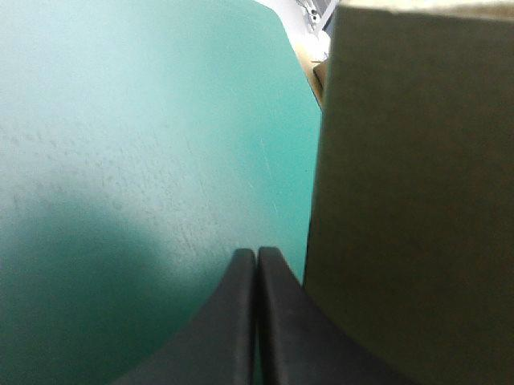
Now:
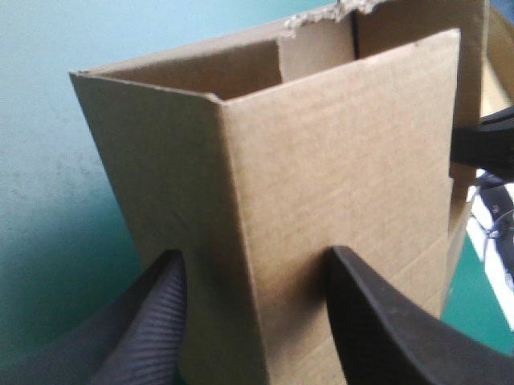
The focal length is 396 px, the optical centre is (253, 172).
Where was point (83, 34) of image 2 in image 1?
[25, 35]
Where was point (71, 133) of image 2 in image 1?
[30, 155]
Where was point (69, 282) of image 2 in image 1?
[55, 339]
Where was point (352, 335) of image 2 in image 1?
on the gripper
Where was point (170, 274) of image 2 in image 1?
on the gripper
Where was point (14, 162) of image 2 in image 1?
out of view
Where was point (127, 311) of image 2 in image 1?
on the gripper
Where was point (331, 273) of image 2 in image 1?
on the gripper
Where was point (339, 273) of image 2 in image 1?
on the gripper
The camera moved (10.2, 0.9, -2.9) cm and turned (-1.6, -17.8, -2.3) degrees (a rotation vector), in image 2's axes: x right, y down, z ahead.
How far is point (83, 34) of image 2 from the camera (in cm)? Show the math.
Same point in image 1: (25, 35)
Lens distortion: small
Without the rotation = (25, 35) rotated by (1.6, 17.8, 2.3) degrees = (172, 33)
Disparity in x = 172 - 83 = 89 px
Pixels from centre = 172 - 253 = -81 px
Depth = (focal length * move right - pixels from centre * move ahead) / disparity = (396 * 10.2 - (-81) * (-2.9)) / 89 = (4039.2 - 234.9) / 89 = 3804.3 / 89 = 42.7 cm
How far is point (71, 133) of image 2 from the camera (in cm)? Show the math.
Same point in image 1: (30, 155)
Lens distortion: small
Without the rotation = (30, 155) rotated by (1.6, 17.8, 2.3) degrees = (173, 141)
Disparity in x = 173 - 71 = 102 px
Pixels from centre = 173 - 253 = -80 px
Depth = (focal length * move right - pixels from centre * move ahead) / disparity = (396 * 10.2 - (-80) * (-2.9)) / 102 = (4039.2 - 232) / 102 = 3807.2 / 102 = 37.3 cm
